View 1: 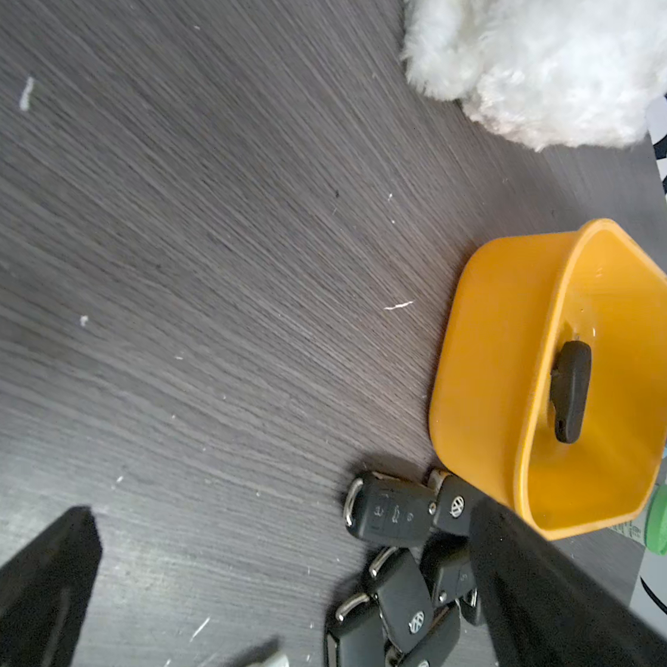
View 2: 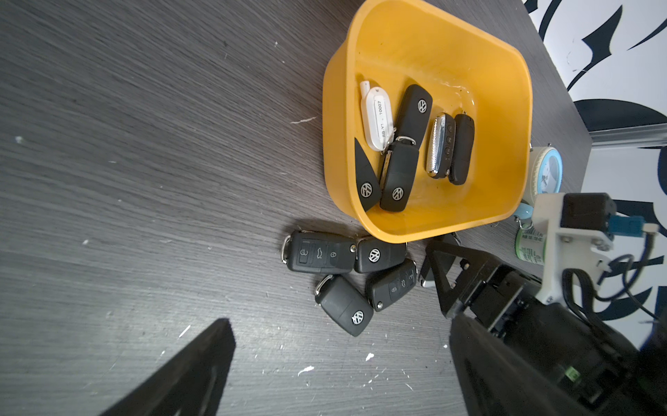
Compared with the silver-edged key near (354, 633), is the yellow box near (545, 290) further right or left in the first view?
right
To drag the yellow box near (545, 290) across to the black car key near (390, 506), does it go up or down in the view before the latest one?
down
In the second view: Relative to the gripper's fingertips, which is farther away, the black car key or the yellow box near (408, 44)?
yellow box
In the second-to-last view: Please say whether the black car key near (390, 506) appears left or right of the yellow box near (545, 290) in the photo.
left
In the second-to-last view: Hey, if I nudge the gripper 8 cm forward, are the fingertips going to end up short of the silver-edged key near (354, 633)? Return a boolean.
false
